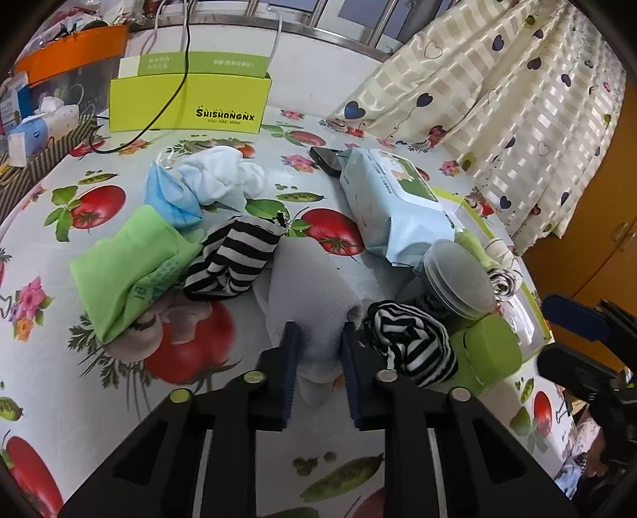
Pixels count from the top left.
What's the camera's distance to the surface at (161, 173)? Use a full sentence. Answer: The depth of the surface at (161, 173) is 17.1 centimeters.
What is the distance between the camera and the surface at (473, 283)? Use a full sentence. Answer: The range from the camera to the surface at (473, 283) is 15.8 centimeters.
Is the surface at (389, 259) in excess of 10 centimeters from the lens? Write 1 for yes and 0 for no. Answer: 1
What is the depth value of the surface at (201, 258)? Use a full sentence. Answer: Seen from the camera, the surface at (201, 258) lies at a depth of 13.3 centimeters.
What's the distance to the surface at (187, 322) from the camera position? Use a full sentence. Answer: The surface at (187, 322) has a depth from the camera of 13.5 centimeters.
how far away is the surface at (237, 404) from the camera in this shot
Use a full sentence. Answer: The surface at (237, 404) appears at a camera distance of 6.4 centimeters.
